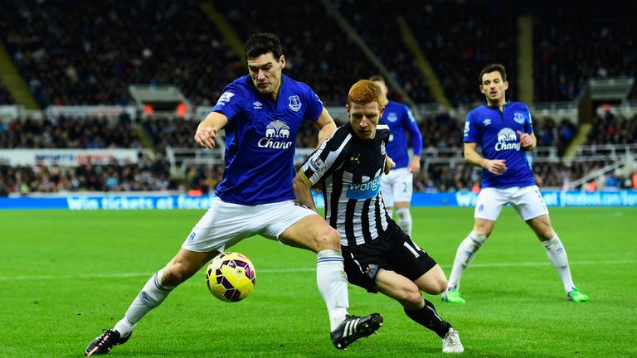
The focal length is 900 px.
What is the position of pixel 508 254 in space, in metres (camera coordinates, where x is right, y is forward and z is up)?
(3.33, 15.73, -1.33)

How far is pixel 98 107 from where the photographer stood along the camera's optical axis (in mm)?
44125

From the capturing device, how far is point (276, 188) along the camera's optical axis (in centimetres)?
696

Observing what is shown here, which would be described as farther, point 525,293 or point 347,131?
point 525,293

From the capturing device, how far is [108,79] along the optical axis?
4616cm

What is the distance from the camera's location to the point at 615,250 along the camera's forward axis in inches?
637

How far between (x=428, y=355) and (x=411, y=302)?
1.43 feet

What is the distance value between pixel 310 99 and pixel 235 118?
689 mm

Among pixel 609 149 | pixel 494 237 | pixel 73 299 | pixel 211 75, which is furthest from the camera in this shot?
pixel 211 75

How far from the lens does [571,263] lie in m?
14.1

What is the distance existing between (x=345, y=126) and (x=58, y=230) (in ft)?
56.4

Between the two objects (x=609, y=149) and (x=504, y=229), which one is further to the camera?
(x=609, y=149)

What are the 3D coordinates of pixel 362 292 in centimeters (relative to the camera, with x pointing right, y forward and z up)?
(52, 1079, -137)

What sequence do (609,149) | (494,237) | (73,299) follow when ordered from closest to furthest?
(73,299) → (494,237) → (609,149)

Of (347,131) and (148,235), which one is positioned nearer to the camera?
(347,131)

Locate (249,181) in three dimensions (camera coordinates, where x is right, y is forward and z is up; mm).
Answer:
(-532, 6910, -16)

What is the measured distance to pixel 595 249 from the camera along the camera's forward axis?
53.9 feet

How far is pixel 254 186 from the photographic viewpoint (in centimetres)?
690

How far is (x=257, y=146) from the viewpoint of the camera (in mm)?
6887

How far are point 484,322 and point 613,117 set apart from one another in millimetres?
36350

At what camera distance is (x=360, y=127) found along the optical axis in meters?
6.66

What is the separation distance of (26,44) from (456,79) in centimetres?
2305

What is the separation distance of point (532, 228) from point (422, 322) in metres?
3.79
